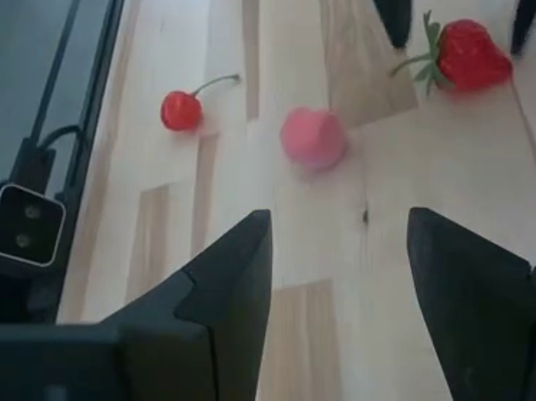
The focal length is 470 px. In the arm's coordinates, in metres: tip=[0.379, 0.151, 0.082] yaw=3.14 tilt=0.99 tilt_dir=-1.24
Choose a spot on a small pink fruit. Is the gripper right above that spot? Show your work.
Small pink fruit: at (313, 135)
Spot straight below the gripper: (432, 309)
Error right in the picture ≈ -0.037 m
Error up in the picture ≈ 0.077 m
Picture right, in the arm's axes = (cos(yaw), sin(yaw)) = (cos(3.14), sin(3.14)) = (-1.000, 0.002)
Picture up, in the arm's axes = (-sin(yaw), cos(yaw)) = (-0.002, -1.000)
Move = error right · picture right + error up · picture up = -0.037 · (-1.000, 0.002) + 0.077 · (-0.002, -1.000) = (0.037, -0.077) m
Target = tip + move = (0.379, 0.151) + (0.037, -0.077) = (0.416, 0.074) m
Length of the move = √(0.037² + (-0.077)²) = 0.085 m
Lined up (within 0.02 m)? 0.085 ≥ 0.02, so no
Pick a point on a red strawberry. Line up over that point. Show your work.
Red strawberry: at (469, 66)
Spot straight below the gripper: (432, 309)
Error right in the picture ≈ 0.036 m
Error up in the picture ≈ 0.094 m
Picture right, in the arm's axes = (cos(yaw), sin(yaw)) = (cos(3.14), sin(3.14)) = (-1.000, 0.002)
Picture up, in the arm's axes = (-sin(yaw), cos(yaw)) = (-0.002, -1.000)
Move = error right · picture right + error up · picture up = 0.036 · (-1.000, 0.002) + 0.094 · (-0.002, -1.000) = (-0.036, -0.094) m
Target = tip + move = (0.379, 0.151) + (-0.036, -0.094) = (0.343, 0.057) m
Length of the move = √((-0.036)² + (-0.094)²) = 0.101 m
Lined up before moving (within 0.02 m)? 0.101 ≥ 0.02, so no
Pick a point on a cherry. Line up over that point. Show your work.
Cherry: at (182, 108)
Spot straight below the gripper: (432, 309)
Error right in the picture ≈ -0.127 m
Error up in the picture ≈ 0.127 m
Picture right, in the arm's axes = (cos(yaw), sin(yaw)) = (cos(3.14), sin(3.14)) = (-1.000, 0.002)
Picture up, in the arm's axes = (-sin(yaw), cos(yaw)) = (-0.002, -1.000)
Move = error right · picture right + error up · picture up = -0.127 · (-1.000, 0.002) + 0.127 · (-0.002, -1.000) = (0.127, -0.127) m
Target = tip + move = (0.379, 0.151) + (0.127, -0.127) = (0.506, 0.024) m
Length of the move = √(0.127² + (-0.127)²) = 0.180 m
Lined up before moving (within 0.02 m)? 0.180 ≥ 0.02, so no
